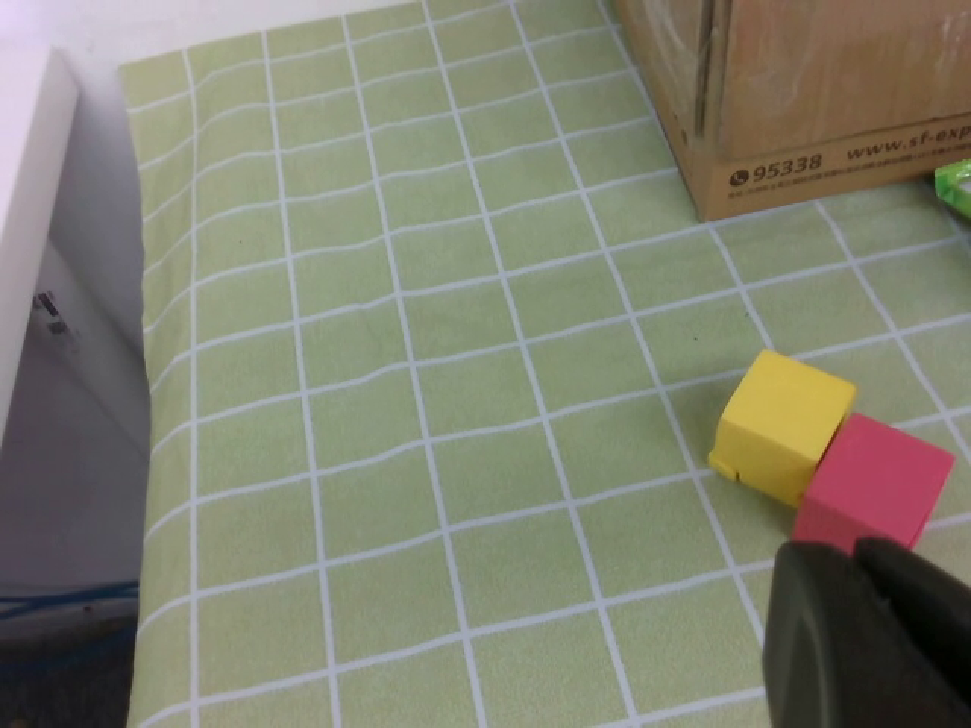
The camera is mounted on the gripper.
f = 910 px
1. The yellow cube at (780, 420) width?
3.6 centimeters
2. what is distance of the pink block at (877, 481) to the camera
30.0 centimeters
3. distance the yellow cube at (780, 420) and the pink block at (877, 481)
3.6 centimeters
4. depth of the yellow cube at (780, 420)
31.8 centimeters
